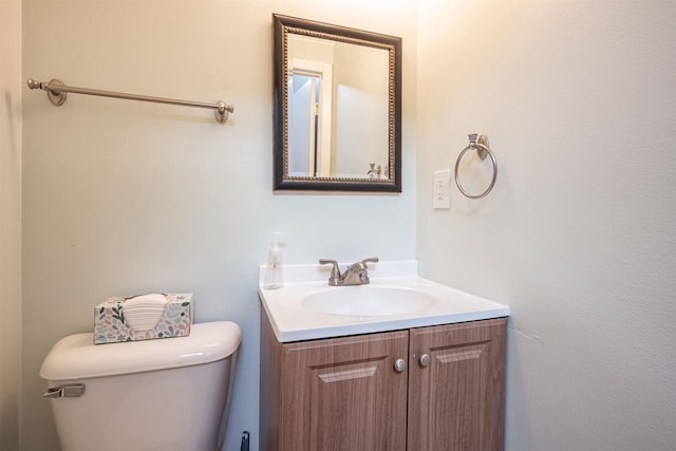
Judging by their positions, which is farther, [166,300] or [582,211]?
[166,300]

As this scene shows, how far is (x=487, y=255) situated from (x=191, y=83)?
1.12 metres

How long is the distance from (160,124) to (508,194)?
3.64 feet

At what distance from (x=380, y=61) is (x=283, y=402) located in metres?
1.22

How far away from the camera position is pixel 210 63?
1090 millimetres

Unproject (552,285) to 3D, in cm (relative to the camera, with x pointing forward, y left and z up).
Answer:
(76, -51, -14)

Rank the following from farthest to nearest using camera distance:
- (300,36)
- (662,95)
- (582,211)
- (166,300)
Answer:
(300,36), (166,300), (582,211), (662,95)

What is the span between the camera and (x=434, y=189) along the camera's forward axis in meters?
1.21

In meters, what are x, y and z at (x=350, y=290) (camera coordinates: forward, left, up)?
(1.14, -0.04, -0.24)

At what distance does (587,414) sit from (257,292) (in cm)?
97

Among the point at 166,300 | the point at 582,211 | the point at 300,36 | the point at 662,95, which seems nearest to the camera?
the point at 662,95

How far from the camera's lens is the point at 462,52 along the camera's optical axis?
1057mm

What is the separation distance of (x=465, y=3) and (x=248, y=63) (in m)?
0.76

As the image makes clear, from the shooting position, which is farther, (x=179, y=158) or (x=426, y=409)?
(x=179, y=158)

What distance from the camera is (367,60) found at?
125cm

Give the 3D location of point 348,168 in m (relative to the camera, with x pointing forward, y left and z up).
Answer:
(1.23, -0.04, 0.22)

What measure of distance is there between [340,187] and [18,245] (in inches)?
40.4

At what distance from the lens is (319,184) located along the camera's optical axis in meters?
1.19

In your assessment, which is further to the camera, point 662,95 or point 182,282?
point 182,282

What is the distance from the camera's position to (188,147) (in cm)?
108

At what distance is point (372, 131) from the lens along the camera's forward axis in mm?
1264

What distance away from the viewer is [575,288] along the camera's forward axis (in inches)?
27.7

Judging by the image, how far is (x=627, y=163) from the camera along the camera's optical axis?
23.9 inches
